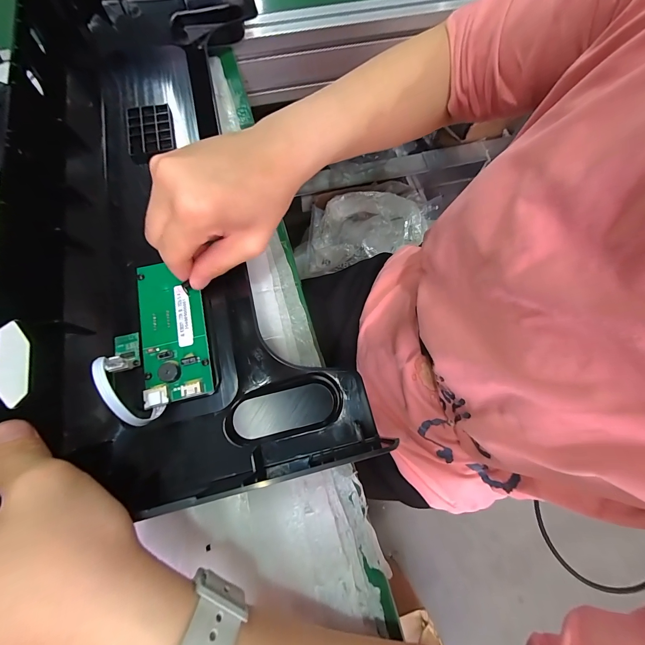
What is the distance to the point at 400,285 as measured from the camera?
0.379 meters

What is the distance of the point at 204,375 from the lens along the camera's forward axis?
0.730 feet

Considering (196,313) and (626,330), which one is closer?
(626,330)

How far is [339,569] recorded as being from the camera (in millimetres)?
194

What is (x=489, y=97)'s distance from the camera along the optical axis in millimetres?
265

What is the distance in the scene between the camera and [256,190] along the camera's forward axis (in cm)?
19.3

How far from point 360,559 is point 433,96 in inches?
14.37

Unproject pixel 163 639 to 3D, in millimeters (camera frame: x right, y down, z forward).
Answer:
(-57, 113, 112)

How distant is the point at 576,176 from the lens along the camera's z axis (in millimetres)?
163

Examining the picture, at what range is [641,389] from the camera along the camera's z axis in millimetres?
144

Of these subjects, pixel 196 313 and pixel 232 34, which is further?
pixel 232 34

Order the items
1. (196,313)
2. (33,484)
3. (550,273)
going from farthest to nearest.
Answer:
(196,313) > (550,273) > (33,484)

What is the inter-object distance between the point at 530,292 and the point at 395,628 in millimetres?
214

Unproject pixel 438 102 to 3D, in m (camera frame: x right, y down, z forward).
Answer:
(0.104, -0.198, 0.282)

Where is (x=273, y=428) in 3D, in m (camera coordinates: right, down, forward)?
(-0.034, 0.074, 0.218)

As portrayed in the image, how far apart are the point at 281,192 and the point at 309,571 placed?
0.242 m

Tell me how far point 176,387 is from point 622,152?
0.927 ft

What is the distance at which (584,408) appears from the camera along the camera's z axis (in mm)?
159

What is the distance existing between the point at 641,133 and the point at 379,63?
21.6 cm

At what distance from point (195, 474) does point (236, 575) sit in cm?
6.3

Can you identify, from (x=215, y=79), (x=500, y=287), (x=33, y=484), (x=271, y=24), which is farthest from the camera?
(x=271, y=24)

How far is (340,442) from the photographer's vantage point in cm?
19.7

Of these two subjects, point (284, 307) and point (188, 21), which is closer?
point (284, 307)
